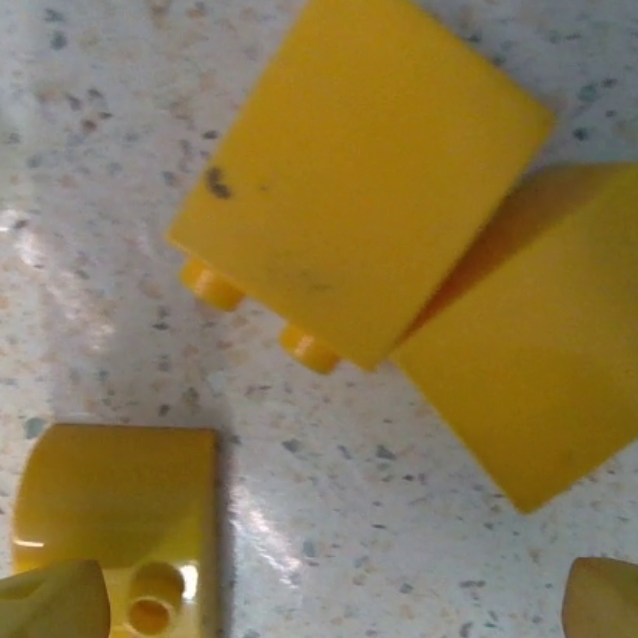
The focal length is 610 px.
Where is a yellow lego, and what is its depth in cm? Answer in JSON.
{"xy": [379, 140], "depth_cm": 7.2}
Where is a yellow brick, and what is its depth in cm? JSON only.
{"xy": [582, 320], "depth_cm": 7.7}
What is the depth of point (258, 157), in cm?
7.2
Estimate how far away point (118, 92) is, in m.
0.097
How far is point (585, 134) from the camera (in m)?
0.100
